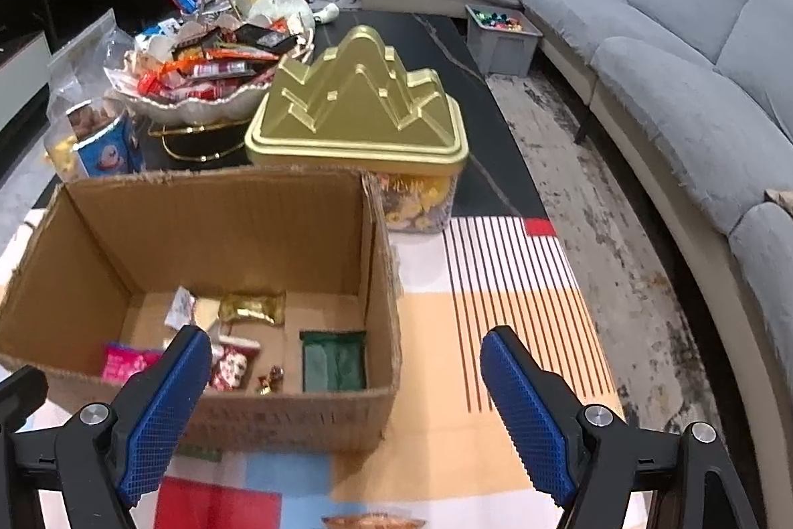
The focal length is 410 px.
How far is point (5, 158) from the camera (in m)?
1.176
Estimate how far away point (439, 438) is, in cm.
28.0
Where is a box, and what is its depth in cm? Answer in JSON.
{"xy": [501, 51], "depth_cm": 149.2}
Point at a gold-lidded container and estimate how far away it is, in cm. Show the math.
Pixel: (353, 108)
Endpoints: (275, 77), (462, 168)
Size in the image = √((462 - 275)² + (168 - 77)²) = 208 px
Physical size ≈ 19.0 cm
Distance = focal length · physical size / size in the image = 410 · 19.0 / 208 = 37.5 cm
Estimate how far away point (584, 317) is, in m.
0.349
